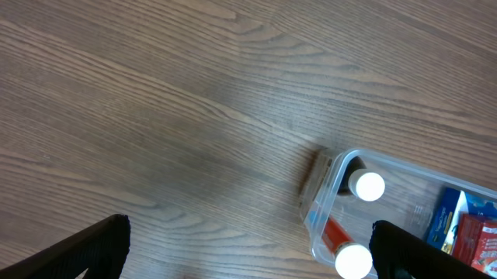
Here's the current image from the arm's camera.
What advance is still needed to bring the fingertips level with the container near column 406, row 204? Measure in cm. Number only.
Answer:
22.5
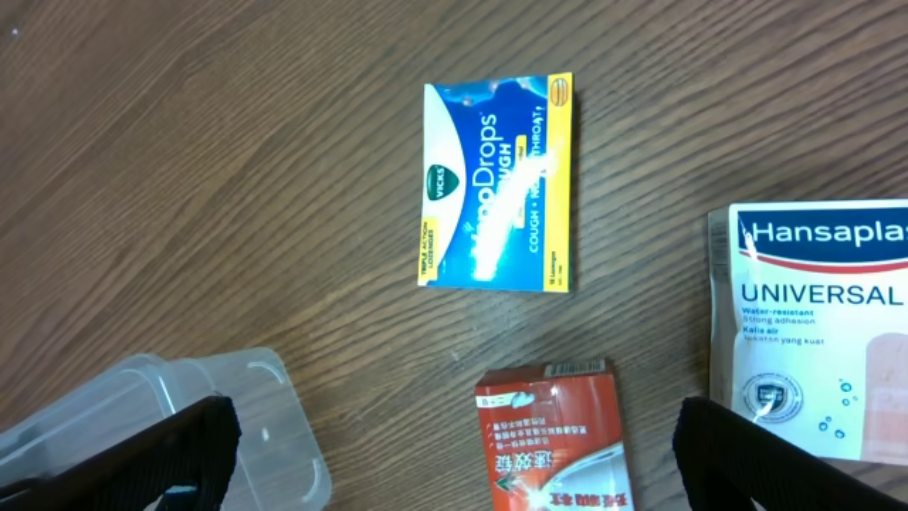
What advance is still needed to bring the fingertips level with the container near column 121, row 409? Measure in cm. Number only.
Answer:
20.2
